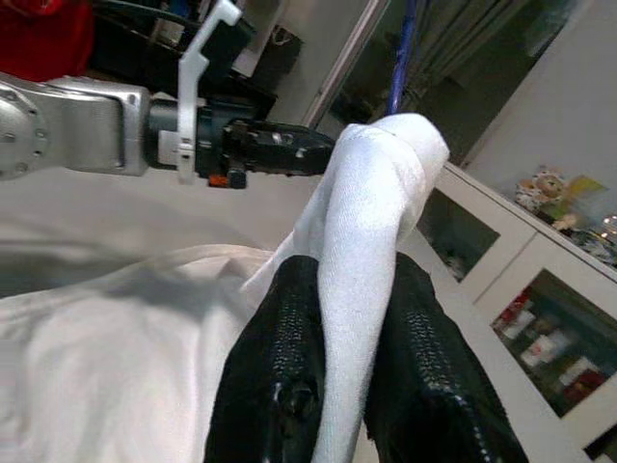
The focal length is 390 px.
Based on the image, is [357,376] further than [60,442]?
No

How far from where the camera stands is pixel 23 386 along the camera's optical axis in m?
0.217

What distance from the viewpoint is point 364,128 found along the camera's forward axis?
0.089 meters

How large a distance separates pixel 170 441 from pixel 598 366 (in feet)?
3.340

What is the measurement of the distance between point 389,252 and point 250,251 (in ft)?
1.293

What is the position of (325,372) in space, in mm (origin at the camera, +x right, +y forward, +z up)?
(3, 61, -23)

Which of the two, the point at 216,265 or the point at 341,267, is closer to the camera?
the point at 341,267

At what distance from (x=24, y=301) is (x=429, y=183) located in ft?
0.894

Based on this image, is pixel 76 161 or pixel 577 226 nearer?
pixel 76 161

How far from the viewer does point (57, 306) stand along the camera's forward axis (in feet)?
0.888

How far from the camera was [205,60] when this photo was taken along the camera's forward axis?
0.808 ft

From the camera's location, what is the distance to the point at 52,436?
20.2cm

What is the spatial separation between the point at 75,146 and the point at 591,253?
3.397 feet

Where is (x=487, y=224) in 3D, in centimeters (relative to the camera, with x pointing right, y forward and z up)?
(47.0, 101.9, 0.8)

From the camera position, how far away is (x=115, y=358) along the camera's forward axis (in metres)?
0.258

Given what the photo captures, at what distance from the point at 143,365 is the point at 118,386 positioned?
2.3cm

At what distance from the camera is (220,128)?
27.0cm

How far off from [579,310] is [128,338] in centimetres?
100.4

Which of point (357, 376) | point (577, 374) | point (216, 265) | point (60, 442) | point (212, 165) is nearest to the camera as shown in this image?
point (357, 376)

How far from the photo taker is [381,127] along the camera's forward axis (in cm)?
9.1

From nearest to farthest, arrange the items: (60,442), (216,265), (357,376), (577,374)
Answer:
(357,376), (60,442), (216,265), (577,374)

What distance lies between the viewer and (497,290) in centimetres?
97.9

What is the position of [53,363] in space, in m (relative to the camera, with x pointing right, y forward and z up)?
(-0.154, 0.236, -0.082)
